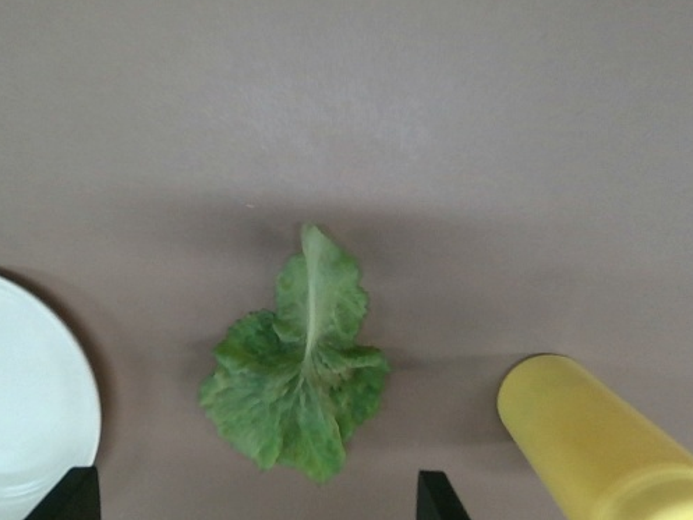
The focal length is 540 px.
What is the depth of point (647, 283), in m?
0.345
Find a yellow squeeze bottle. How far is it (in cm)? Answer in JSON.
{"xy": [603, 469], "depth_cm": 24.2}
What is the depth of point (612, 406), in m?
0.285
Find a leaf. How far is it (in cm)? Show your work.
Location: (299, 370)
Edges: (244, 454), (364, 290)
Size in the image = √((364 - 244)² + (454 - 290)²) = 203 px
Real size ≈ 14.3 cm
Distance from the camera = focal length · real size / size in the image = 540 · 14.3 / 203 = 38.0 cm
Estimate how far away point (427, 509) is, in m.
0.136
